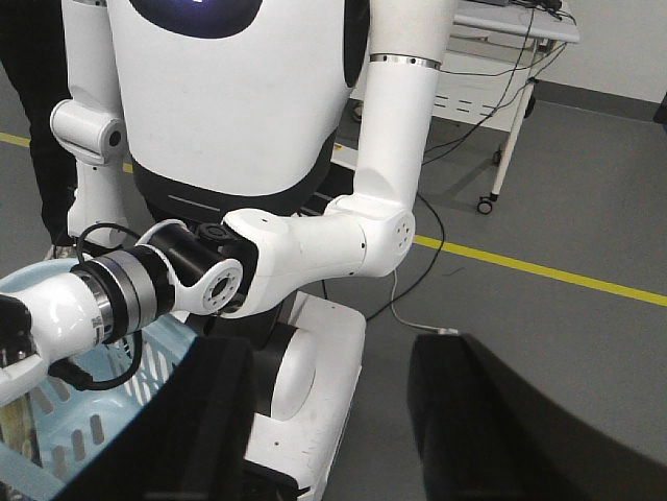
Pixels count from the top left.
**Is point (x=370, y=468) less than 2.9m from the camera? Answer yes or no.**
yes

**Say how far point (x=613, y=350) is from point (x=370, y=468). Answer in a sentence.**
It comes to 0.90m.

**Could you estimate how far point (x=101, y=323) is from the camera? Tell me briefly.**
0.34m or so.

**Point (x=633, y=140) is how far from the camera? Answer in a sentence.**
The camera is 2.83m from point (x=633, y=140).

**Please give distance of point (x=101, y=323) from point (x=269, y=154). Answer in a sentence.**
It's about 0.33m.

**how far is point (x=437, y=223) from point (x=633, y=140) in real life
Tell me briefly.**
~1.50m

